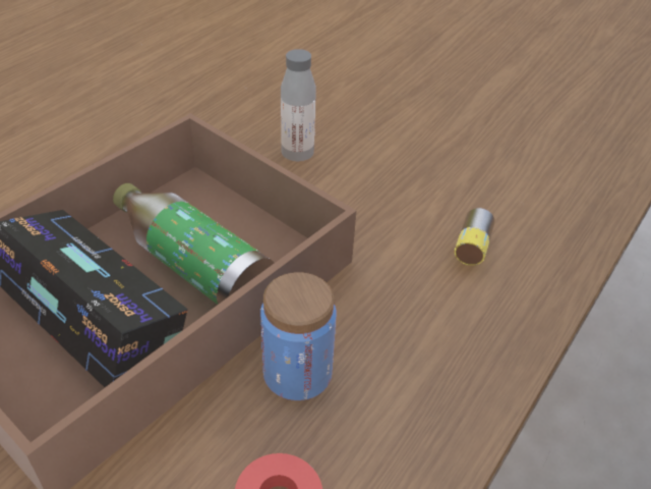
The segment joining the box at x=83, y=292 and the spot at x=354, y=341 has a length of 26.0 centimetres.
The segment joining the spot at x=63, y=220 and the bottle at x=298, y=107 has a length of 30.8 centimetres.
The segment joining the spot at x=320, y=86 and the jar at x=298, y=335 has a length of 55.6 centimetres.
